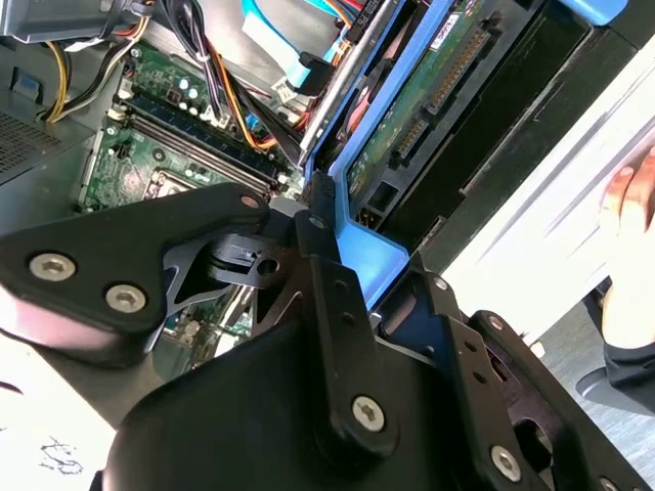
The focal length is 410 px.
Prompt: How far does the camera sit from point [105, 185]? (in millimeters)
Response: I'd say 383 millimeters.

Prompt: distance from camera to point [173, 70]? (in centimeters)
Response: 33.0 centimeters from the camera.

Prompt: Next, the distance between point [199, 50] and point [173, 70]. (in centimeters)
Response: Around 7.1 centimeters.

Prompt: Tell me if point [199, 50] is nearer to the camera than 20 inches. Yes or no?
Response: yes

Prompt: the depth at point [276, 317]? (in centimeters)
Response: Its depth is about 10.0 centimeters.

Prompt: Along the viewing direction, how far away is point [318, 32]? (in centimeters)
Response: I'd say 32.8 centimeters.

